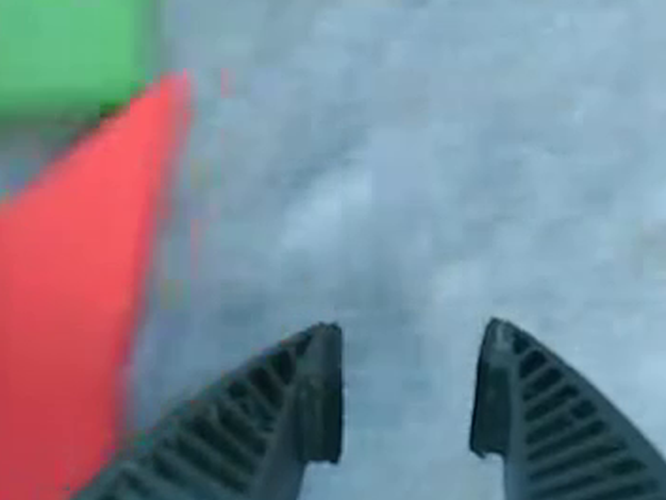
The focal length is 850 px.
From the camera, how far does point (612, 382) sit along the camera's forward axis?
139 millimetres

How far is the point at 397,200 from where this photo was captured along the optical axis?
0.476 feet

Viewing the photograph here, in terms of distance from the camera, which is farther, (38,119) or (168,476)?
(38,119)

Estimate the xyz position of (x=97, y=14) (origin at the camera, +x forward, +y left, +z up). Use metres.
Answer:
(0.142, 0.039, 0.039)

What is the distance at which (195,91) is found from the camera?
0.491 feet

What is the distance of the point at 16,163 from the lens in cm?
15.1

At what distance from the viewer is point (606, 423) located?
0.101 m

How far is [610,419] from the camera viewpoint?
10.1cm

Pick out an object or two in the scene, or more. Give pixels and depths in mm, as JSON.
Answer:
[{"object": "red triangle", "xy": [14, 378], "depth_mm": 138}]

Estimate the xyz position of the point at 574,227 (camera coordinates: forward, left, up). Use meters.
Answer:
(0.142, -0.041, 0.004)

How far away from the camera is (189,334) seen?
14.6 cm

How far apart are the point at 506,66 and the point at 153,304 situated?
0.239ft

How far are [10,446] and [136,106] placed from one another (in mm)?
56

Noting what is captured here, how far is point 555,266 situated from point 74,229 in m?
0.079

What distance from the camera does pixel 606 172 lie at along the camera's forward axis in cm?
14.2

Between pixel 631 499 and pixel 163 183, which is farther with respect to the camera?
pixel 163 183

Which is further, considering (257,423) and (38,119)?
(38,119)

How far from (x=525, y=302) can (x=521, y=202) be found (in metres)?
0.017
